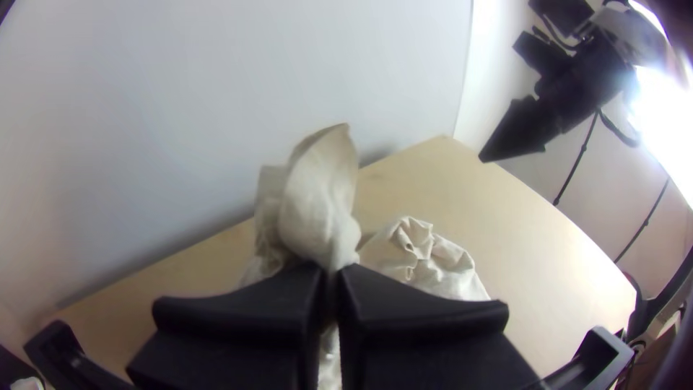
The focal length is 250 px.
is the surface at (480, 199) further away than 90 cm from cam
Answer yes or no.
no
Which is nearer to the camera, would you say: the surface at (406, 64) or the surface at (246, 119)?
the surface at (246, 119)
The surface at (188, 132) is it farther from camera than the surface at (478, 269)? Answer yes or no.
yes
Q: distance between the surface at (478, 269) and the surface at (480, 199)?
17.4 cm
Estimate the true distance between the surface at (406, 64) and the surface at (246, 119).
45.2 cm
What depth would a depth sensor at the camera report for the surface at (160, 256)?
47.5 cm
